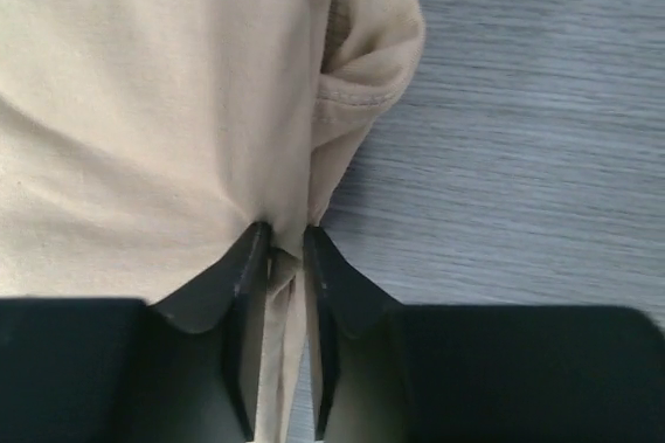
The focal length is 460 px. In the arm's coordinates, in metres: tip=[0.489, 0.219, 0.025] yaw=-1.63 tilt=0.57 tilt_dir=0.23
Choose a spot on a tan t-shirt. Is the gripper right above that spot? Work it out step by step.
Tan t-shirt: at (117, 76)
Spot straight below the gripper: (284, 235)
Offset right in the picture ≈ -0.048 m
Offset up in the picture ≈ 0.050 m
Picture right, in the arm's axes = (cos(yaw), sin(yaw)) = (cos(-1.63), sin(-1.63)) = (-0.059, -0.998)
Picture up, in the arm's axes = (-sin(yaw), cos(yaw)) = (0.998, -0.059)
Move = offset right × picture right + offset up × picture up = -0.048 × (-0.059, -0.998) + 0.050 × (0.998, -0.059) = (0.053, 0.045) m
Target = tip + move = (0.489, 0.219) + (0.053, 0.045) = (0.542, 0.264) m
Length of the move = √(0.053² + 0.045²) = 0.070 m
Lined up (within 0.02 m)? 0.070 ≥ 0.02, so no
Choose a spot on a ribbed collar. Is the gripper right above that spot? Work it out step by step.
Ribbed collar: at (379, 23)
Spot straight below the gripper: (284, 235)
Offset right in the picture ≈ 0.026 m
Offset up in the picture ≈ 0.066 m
Picture right, in the arm's axes = (cos(yaw), sin(yaw)) = (cos(-1.63), sin(-1.63)) = (-0.059, -0.998)
Picture up, in the arm's axes = (-sin(yaw), cos(yaw)) = (0.998, -0.059)
Move = offset right × picture right + offset up × picture up = 0.026 × (-0.059, -0.998) + 0.066 × (0.998, -0.059) = (0.064, -0.030) m
Target = tip + move = (0.489, 0.219) + (0.064, -0.030) = (0.553, 0.189) m
Length of the move = √(0.064² + (-0.030)²) = 0.071 m
Lined up (within 0.02 m)? 0.071 ≥ 0.02, so no
